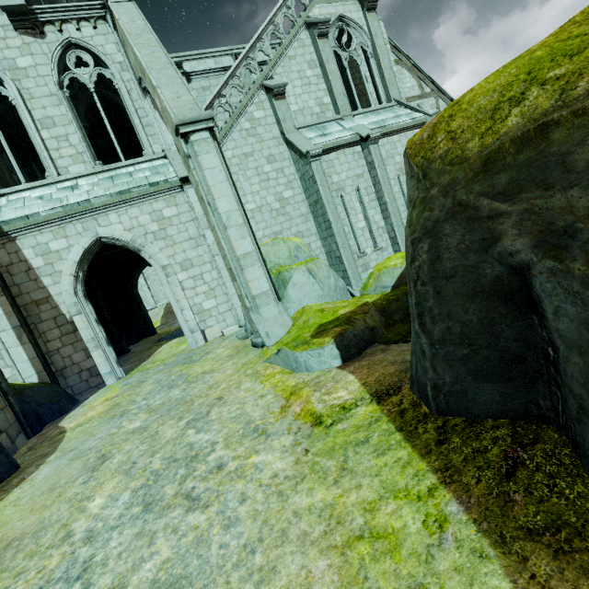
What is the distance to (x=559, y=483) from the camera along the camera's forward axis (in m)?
1.98

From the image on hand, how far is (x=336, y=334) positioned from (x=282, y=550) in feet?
10.7

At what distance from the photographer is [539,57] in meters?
2.66

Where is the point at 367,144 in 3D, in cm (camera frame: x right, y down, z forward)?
(332, -678, 1334)

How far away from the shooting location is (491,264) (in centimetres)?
251

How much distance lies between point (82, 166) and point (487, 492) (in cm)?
1356

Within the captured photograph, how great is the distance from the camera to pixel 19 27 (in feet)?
31.7

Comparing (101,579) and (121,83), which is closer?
(101,579)

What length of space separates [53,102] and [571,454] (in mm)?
15156

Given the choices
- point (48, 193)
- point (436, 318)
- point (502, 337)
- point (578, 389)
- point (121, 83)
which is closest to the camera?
point (578, 389)

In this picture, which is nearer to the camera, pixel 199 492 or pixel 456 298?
pixel 456 298

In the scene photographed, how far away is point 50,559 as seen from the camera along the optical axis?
3.05 m

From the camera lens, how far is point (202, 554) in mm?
2455

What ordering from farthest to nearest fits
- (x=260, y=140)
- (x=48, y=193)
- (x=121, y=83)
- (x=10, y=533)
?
1. (x=260, y=140)
2. (x=121, y=83)
3. (x=48, y=193)
4. (x=10, y=533)

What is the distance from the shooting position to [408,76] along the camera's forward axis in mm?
19734

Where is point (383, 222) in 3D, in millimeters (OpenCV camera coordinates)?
(4311, -3507, 14297)

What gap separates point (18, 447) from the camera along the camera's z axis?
7039mm

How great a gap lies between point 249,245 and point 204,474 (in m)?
5.25

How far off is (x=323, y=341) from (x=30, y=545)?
4433 millimetres

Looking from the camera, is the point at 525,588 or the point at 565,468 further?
the point at 565,468

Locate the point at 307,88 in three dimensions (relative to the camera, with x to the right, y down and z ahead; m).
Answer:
(0.63, -9.73, 13.94)

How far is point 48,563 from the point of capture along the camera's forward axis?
3.00m

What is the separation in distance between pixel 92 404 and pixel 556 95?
431 inches
